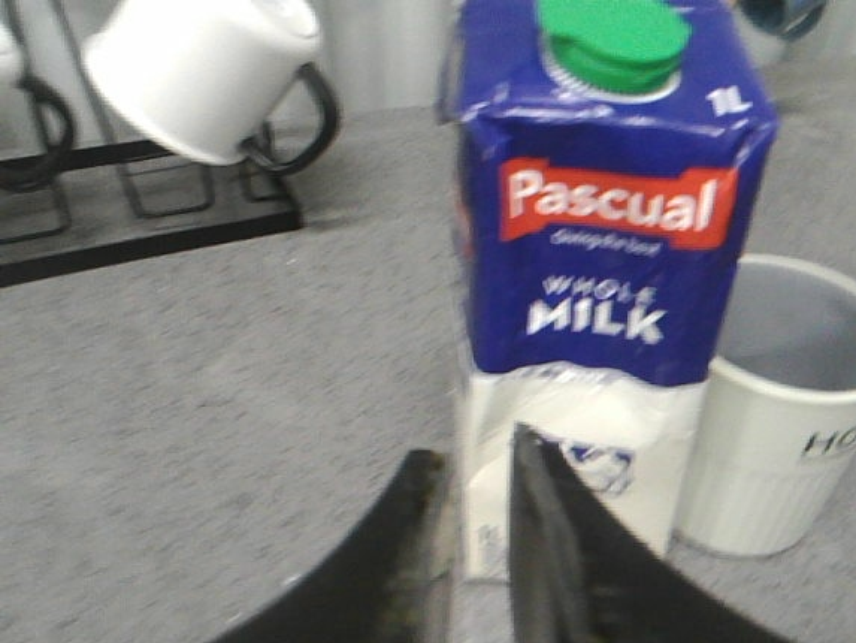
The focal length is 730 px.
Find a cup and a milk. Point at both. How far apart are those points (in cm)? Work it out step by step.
Cup: at (792, 420), depth: about 23.5 cm
Milk: at (613, 269), depth: about 18.8 cm
Difference in the image plane: about 7.9 cm
Depth difference = 23.5 - 18.8 = 4.7 cm
Straight-line distance = sqrt(difference in the image plane^2 + depth difference^2) = sqrt(7.9^2 + 4.7^2) = 9.2 cm
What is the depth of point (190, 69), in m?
0.36
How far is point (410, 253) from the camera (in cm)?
45.6
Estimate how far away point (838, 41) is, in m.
0.81
